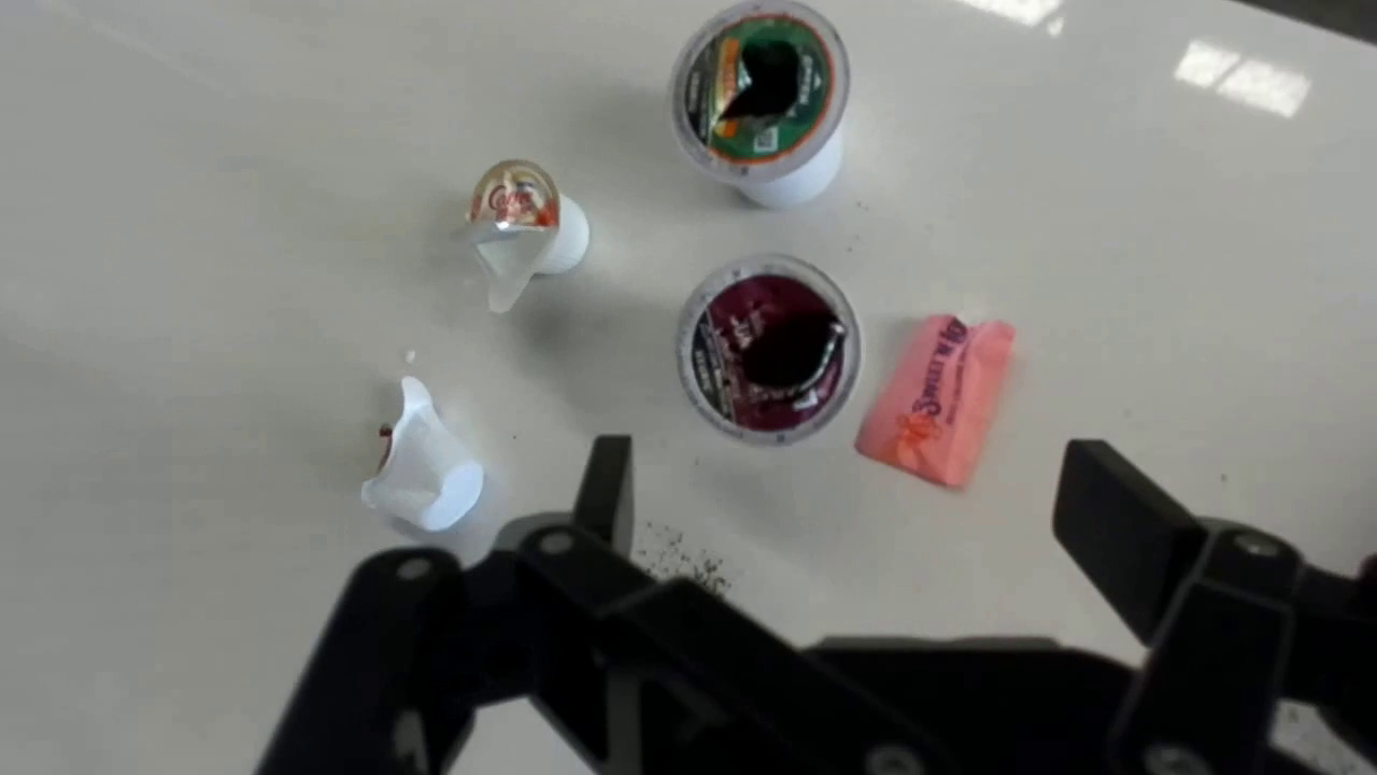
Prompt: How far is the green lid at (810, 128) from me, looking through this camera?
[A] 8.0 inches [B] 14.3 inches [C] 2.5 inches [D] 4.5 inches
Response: A

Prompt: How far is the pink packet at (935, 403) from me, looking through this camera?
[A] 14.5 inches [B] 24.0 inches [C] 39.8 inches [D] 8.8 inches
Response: D

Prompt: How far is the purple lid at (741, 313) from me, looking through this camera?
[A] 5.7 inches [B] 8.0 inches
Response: B

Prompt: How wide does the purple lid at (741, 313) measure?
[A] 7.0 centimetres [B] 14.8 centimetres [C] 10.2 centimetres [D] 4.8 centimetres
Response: D

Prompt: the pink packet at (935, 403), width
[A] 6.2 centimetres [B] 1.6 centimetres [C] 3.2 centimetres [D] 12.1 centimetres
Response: C

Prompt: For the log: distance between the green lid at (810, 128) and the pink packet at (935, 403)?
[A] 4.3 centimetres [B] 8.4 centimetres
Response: B

